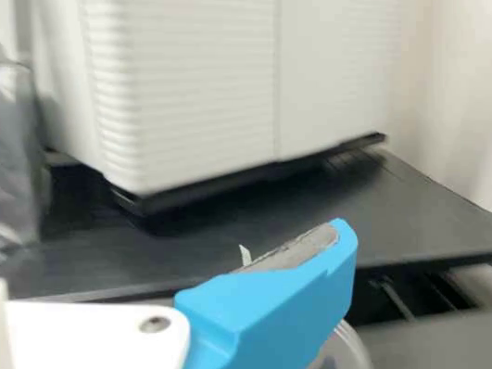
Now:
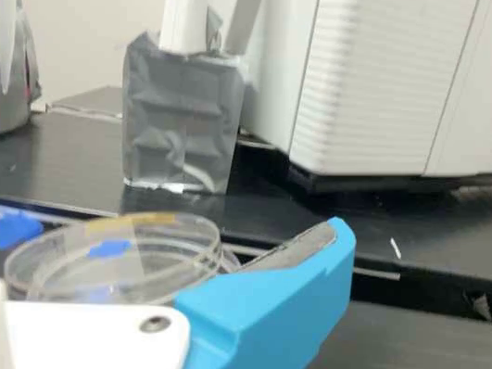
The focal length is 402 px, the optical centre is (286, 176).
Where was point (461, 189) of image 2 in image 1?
[331, 159]
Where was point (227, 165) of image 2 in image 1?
[25, 207]
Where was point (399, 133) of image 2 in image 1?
[233, 123]
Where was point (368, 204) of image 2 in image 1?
[225, 206]
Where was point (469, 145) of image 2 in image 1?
[319, 116]
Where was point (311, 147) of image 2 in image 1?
[124, 165]
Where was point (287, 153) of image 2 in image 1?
[103, 173]
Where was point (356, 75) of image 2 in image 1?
[150, 69]
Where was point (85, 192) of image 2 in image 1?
out of view
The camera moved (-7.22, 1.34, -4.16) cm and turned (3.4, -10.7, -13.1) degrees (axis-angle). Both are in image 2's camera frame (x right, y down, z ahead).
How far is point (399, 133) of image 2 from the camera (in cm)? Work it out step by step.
Match in image 1: (233, 123)
Lens distortion: small
Without the rotation = (233, 123) rotated by (-3.4, 10.7, 13.1) degrees = (318, 145)
Parallax in x = 318 - 399 = -81 px
Pixels from centre = 318 - 286 = 32 px
Depth = (focal length × move right - pixels from centre × move ahead) / parallax = (402 × (-7.22) - 32 × (-4.16)) / (-81) = (-2902.44 - (-133.12)) / (-81) = -2769.32 / (-81) = 34.2 cm
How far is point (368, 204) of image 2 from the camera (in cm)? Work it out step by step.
Match in image 1: (225, 206)
Lens distortion: small
Without the rotation = (225, 206) rotated by (-3.4, 10.7, 13.1) degrees = (292, 223)
Parallax in x = 292 - 368 = -76 px
Pixels from centre = 292 - 286 = 6 px
Depth = (focal length × move right - pixels from centre × move ahead) / parallax = (402 × (-7.22) - 6 × (-4.16)) / (-76) = (-2902.44 - (-24.96)) / (-76) = -2877.48 / (-76) = 37.9 cm
